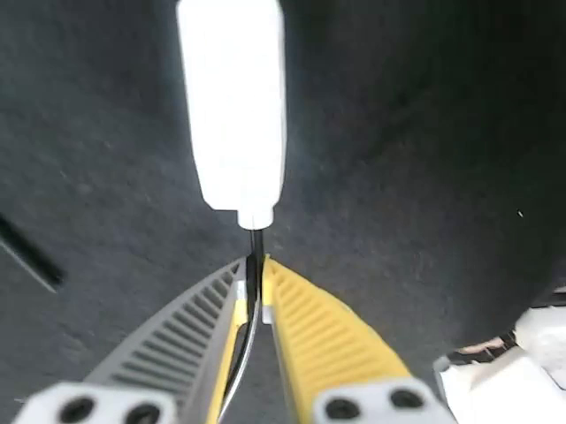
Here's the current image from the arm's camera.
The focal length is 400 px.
Q: If you measured straight from the surface at (201, 359) to the surface at (413, 205) with a ruler, what would you get? A rough figure will do. Write numbers in words.
A: Eleven centimetres
Q: If you measured straight from the surface at (93, 18) to the surface at (420, 121) with a ruler, what would you get? A rough figure will do. Write numbers in words.
A: Eleven centimetres
Q: If you measured straight from the surface at (30, 208) to the surface at (333, 273) with a ruler, what would you get? A rough figure will do. Write numbers in words.
A: Twelve centimetres
Q: Range to the surface at (491, 283)? A rough figure will do. Write numbers in words.
A: Twenty centimetres
